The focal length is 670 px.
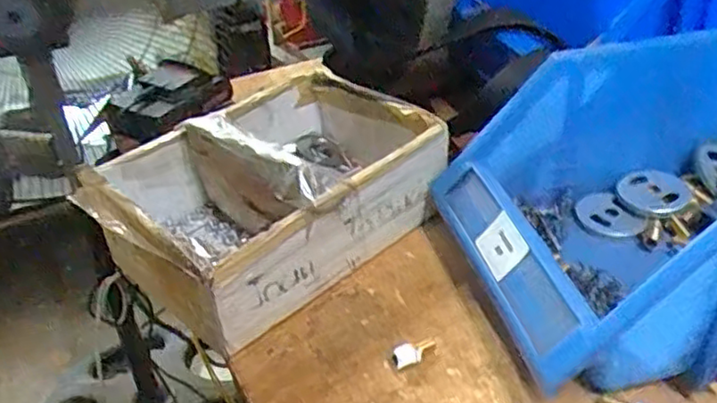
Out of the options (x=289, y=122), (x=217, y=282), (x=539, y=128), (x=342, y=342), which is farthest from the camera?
(x=289, y=122)

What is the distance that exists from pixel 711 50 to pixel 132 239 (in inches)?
16.38

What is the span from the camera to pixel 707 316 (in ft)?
1.140

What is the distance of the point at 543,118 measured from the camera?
465 millimetres

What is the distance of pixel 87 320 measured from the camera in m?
1.560

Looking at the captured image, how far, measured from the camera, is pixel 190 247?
38.2cm

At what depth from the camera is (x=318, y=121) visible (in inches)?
22.48

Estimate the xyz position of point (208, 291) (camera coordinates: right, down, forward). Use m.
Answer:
(-0.084, 0.051, 0.377)

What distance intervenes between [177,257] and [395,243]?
0.172 metres

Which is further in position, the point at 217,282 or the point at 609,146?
the point at 609,146

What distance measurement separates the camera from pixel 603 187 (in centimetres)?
50.8

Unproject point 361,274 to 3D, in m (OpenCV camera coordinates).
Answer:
(0.002, 0.051, 0.473)

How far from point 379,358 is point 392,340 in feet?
0.058

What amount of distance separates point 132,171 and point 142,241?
88 millimetres

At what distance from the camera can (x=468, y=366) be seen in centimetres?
40.7

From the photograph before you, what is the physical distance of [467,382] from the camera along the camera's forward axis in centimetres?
39.9

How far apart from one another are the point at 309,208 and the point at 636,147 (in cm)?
26.0

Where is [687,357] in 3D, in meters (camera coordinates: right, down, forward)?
(0.177, 0.084, 0.364)

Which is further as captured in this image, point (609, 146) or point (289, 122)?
point (289, 122)

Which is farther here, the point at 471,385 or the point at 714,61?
the point at 714,61

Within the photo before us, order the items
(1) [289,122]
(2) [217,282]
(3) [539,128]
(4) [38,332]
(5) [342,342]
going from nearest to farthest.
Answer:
(2) [217,282]
(5) [342,342]
(3) [539,128]
(1) [289,122]
(4) [38,332]

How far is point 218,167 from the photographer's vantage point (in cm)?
48.5

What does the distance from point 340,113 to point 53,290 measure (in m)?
1.306
